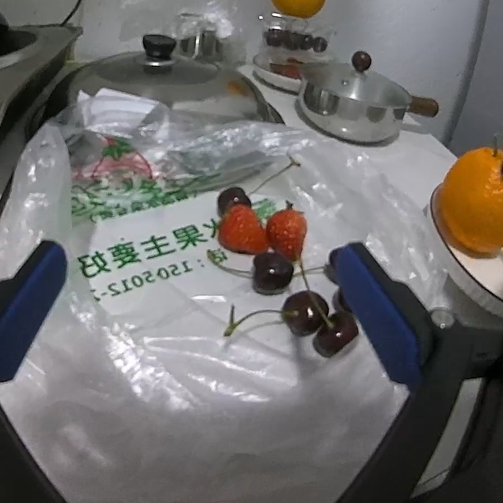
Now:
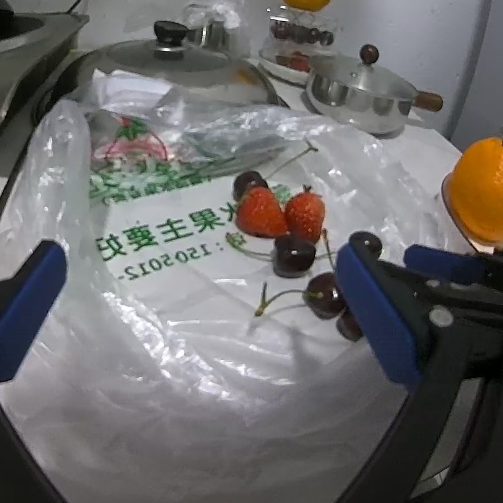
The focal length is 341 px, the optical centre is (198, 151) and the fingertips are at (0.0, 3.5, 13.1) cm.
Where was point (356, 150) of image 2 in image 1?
[340, 164]
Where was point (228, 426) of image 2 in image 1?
[195, 441]
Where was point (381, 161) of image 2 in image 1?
[365, 175]
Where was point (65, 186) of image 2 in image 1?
[47, 210]
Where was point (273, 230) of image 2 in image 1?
[253, 247]
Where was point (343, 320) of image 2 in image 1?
[318, 337]
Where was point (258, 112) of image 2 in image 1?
[240, 128]
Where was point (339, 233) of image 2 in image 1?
[323, 248]
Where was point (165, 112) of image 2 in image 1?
[148, 131]
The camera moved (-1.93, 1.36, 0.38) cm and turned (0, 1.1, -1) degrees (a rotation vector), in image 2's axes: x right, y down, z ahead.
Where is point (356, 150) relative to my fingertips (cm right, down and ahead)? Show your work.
Match in image 1: (340, 164)
Lens distortion: too large to triangulate
Depth ≈ 25.9 cm
Right of the camera ≈ 12.9 cm
Down from the camera ≈ -0.1 cm
Offset = (right, down, depth) - fingertips = (12.9, -0.1, 25.9) - (0.0, 3.5, 13.1) = (12.9, -3.6, 12.8) cm
Between the fingers? no
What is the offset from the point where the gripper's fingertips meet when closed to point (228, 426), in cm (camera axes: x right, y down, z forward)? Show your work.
Match in image 1: (195, 441)
Lens distortion: too large to triangulate
Depth ≈ 11.9 cm
Right of the camera ≈ 1.4 cm
Down from the camera ≈ 12.7 cm
Offset = (right, down, depth) - fingertips = (1.4, 12.7, 11.9) - (0.0, 3.5, 13.1) = (1.4, 9.2, -1.2) cm
Between the fingers? no
